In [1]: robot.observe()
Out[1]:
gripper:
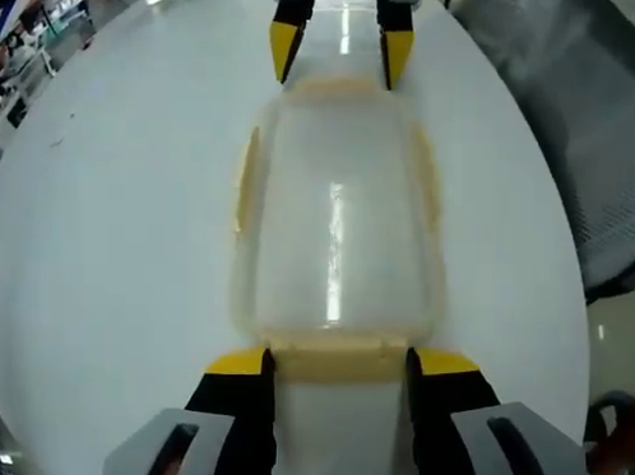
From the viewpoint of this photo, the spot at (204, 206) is 16.6 cm away.
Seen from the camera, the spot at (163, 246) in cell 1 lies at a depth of 15.8 cm.
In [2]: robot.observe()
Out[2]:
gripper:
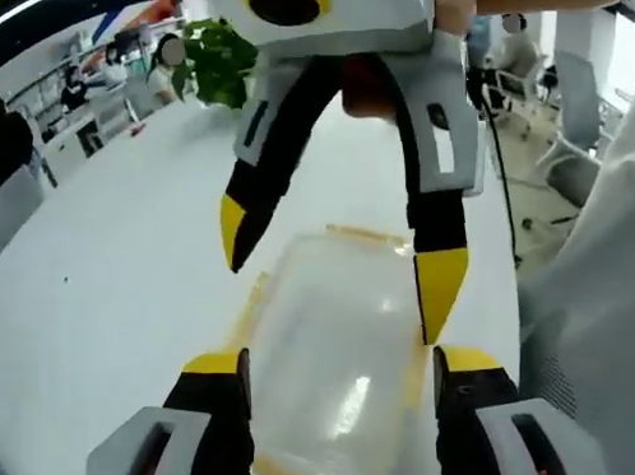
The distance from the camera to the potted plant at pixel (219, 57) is 46.4 cm.
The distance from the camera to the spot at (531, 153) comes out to 172.7 cm.
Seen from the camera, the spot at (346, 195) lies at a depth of 35.3 cm.
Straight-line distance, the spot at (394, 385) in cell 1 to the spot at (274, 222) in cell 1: 11.1 cm.
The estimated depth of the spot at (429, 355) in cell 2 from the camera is 19.5 cm.
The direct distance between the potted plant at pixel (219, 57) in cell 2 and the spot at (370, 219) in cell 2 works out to 48.2 cm.
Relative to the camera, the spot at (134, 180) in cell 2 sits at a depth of 48.3 cm.
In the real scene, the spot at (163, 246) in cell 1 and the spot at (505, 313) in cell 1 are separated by 21.4 cm, point to point.
